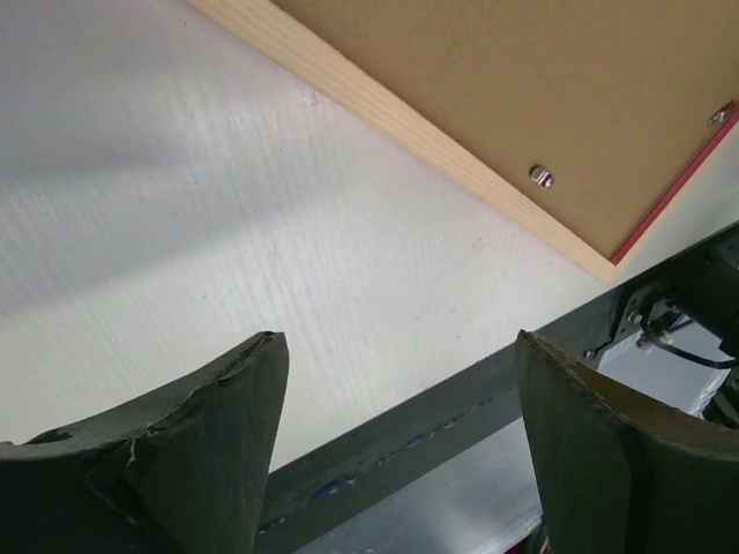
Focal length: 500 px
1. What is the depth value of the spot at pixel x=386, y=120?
0.192 m
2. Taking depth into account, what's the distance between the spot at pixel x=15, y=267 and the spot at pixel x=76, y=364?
0.052 m
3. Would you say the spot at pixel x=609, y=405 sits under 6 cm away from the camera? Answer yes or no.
no
